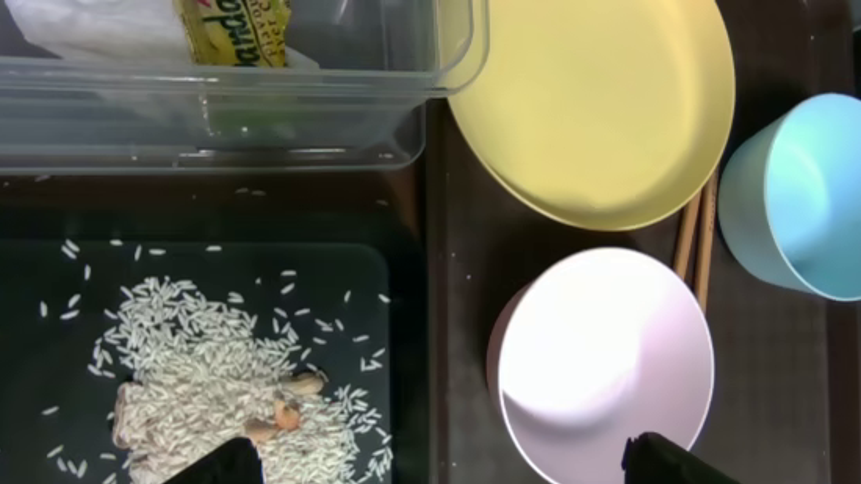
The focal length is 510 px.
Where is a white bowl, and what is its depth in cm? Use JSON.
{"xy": [600, 351], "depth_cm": 29.0}
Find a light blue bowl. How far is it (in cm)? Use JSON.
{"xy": [816, 202], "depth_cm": 33.5}
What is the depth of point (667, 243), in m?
0.307
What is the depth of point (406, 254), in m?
0.252
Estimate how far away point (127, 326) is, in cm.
22.5
